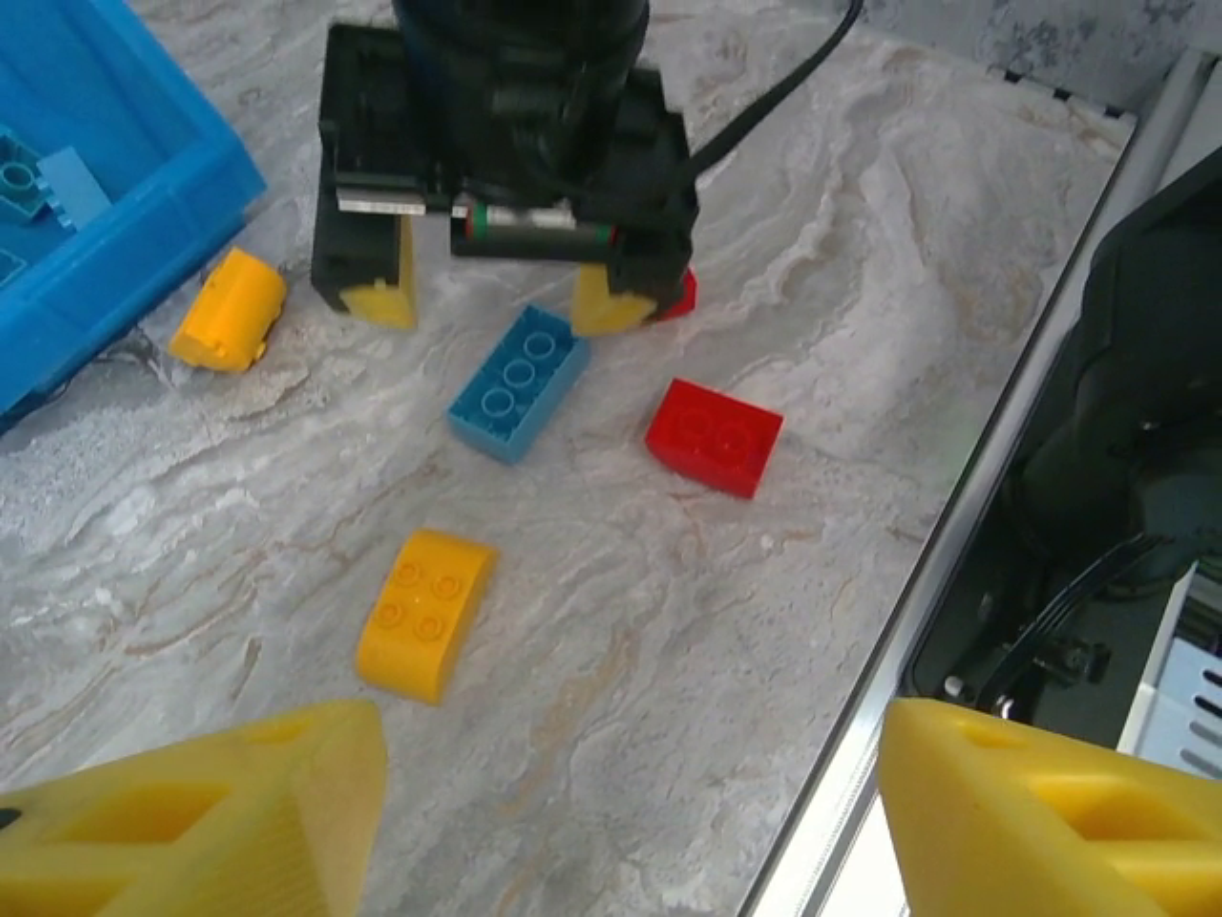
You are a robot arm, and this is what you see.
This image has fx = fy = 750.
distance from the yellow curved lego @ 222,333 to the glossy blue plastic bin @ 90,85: 15.6 cm
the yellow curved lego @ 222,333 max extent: 5.3 cm
